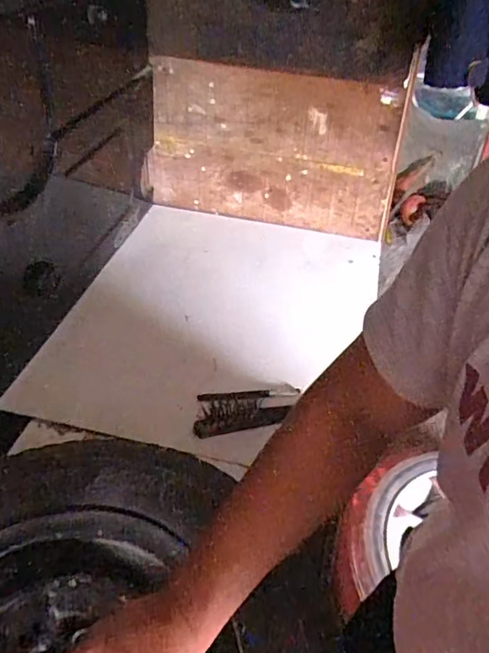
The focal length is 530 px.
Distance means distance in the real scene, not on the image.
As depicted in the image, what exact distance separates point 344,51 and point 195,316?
0.573 meters

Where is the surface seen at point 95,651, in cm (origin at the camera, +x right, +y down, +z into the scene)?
(-10.5, 22.9, 40.7)

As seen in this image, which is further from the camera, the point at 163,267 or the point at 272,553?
the point at 163,267

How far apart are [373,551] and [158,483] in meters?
0.699

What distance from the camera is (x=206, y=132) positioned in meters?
1.110

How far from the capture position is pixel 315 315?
3.565 ft

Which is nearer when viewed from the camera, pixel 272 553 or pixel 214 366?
pixel 272 553

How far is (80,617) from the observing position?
535mm

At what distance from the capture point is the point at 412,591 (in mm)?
387

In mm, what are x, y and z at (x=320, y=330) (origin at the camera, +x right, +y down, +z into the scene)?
(154, 5, 1070)

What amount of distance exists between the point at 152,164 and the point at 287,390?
633 millimetres

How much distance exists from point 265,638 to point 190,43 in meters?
0.935

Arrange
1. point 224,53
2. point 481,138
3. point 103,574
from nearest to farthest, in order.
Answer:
1. point 103,574
2. point 224,53
3. point 481,138

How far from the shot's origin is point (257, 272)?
1.131 metres

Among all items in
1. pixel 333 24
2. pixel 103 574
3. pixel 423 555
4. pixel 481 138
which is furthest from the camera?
pixel 481 138

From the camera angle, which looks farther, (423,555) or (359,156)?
(359,156)

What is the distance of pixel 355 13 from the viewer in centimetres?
87.4

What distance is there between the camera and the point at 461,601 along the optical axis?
309mm

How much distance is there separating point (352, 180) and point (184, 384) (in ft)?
1.786

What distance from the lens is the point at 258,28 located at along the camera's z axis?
960 millimetres

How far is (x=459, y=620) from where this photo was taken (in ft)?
1.028

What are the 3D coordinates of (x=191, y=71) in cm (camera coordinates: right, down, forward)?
(-10.7, -51.4, 102.0)

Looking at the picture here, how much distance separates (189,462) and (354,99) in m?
0.742
